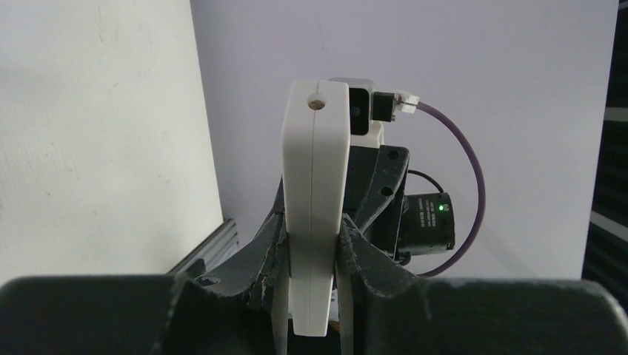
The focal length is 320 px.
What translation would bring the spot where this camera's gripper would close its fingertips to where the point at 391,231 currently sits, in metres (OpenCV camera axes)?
(0.052, 0.017, 0.074)

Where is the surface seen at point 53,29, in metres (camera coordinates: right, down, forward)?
(-0.330, -0.187, 0.394)

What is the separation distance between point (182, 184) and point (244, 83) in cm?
28.7

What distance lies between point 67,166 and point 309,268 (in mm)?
429

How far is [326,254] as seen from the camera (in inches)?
4.74

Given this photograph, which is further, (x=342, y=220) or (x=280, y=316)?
(x=342, y=220)

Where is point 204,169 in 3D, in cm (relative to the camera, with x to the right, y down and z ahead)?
(-27.0, -2.5, 75.8)

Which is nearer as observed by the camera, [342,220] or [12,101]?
[342,220]

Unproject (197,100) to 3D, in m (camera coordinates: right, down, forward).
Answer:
(-0.277, -0.182, 0.730)

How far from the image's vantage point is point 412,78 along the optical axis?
0.733 m

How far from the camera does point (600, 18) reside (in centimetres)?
65.9

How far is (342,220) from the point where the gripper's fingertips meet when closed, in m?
0.024

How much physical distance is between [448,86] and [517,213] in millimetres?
364

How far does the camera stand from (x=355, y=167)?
247mm

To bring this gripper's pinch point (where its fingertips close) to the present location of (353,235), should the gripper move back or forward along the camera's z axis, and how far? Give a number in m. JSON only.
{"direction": "back", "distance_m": 0.039}

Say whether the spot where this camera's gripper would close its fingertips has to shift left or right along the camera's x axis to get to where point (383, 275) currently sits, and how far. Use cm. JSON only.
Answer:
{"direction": "right", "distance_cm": 1.7}

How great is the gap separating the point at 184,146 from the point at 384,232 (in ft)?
1.867

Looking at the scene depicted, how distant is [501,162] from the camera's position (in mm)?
763

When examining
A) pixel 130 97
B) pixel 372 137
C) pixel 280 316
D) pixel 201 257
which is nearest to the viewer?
pixel 280 316

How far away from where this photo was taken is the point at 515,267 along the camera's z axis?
838 mm

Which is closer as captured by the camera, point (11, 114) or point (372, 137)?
point (372, 137)

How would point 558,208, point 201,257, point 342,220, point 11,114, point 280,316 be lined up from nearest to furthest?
point 280,316 < point 342,220 < point 11,114 < point 201,257 < point 558,208

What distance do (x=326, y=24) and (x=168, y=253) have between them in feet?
1.937

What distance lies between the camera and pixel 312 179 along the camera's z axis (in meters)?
0.098

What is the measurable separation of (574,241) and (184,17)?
1070mm

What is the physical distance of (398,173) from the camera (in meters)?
0.221

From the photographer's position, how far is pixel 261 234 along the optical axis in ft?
0.363
